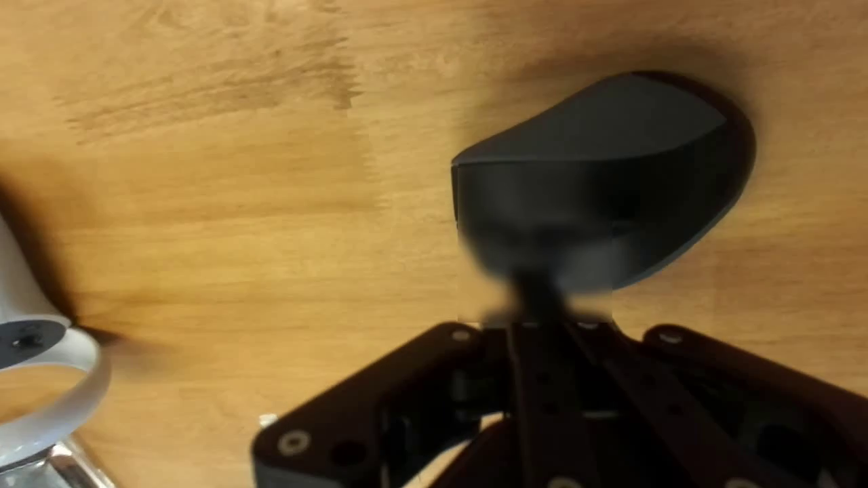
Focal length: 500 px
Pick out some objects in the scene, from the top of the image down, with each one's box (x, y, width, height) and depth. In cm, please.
- black computer mouse: [452, 72, 303, 219]; 15.5 cm
- white plastic handled device: [0, 218, 111, 249]; 28.0 cm

